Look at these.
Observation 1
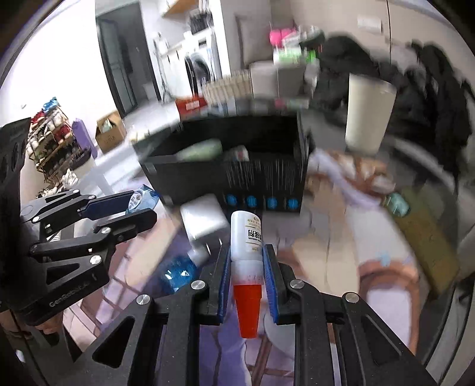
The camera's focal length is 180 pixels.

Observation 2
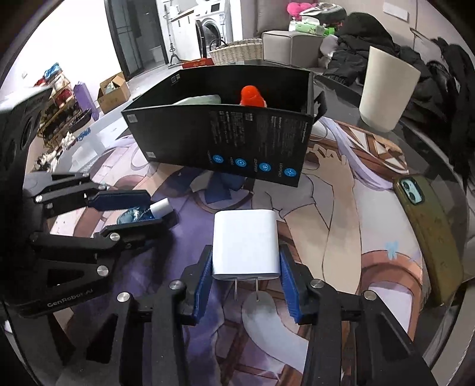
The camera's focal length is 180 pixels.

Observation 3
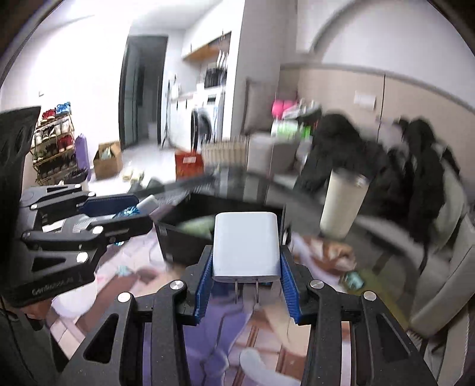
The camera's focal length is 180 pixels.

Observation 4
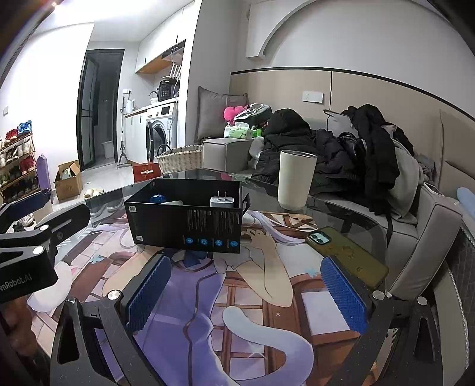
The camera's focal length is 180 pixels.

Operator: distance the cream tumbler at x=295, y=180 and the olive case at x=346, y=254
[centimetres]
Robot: It's about 19.6 cm.
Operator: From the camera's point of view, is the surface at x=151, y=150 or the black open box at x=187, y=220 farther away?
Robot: The surface at x=151, y=150, it's more distant.
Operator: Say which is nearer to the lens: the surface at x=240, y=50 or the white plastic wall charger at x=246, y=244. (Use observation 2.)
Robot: Should be the white plastic wall charger at x=246, y=244.
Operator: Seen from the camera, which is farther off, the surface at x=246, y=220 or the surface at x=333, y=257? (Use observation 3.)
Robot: Farther: the surface at x=333, y=257
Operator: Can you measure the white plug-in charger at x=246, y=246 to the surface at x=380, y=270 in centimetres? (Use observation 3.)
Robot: Approximately 33.6 cm.
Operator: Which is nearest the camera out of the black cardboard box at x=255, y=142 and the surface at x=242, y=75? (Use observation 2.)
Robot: The black cardboard box at x=255, y=142 sits closer.
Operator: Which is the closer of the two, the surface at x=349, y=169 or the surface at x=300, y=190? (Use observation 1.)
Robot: The surface at x=300, y=190.
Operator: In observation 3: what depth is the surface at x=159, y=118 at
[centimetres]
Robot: Roughly 266.6 cm.
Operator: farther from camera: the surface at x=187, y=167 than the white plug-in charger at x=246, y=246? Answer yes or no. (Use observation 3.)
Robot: Yes.
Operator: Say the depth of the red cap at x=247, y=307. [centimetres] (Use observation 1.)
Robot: Its depth is about 10.2 cm.
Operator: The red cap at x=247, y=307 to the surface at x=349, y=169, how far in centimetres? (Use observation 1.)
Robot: About 23.7 cm, straight-line.
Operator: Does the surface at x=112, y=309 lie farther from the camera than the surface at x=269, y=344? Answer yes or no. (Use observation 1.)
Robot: Yes.
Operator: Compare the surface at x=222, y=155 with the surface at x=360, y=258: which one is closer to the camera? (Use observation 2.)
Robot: The closer one is the surface at x=360, y=258.
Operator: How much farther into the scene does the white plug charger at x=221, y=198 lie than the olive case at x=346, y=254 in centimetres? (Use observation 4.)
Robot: 7.5 cm more distance.
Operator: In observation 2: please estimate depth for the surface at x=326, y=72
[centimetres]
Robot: Approximately 51.1 cm.
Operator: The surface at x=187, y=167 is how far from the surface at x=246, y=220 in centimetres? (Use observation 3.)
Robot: Best guess: 156.1 cm.
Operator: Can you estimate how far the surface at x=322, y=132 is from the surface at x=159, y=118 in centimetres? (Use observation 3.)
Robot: 281.1 cm
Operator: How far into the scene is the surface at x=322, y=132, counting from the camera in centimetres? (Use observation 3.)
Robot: 101.2 cm or so.
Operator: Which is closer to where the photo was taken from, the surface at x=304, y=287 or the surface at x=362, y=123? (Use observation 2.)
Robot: It looks like the surface at x=304, y=287 is nearer.
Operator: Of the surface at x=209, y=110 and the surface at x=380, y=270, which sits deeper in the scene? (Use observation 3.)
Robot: It would be the surface at x=209, y=110.
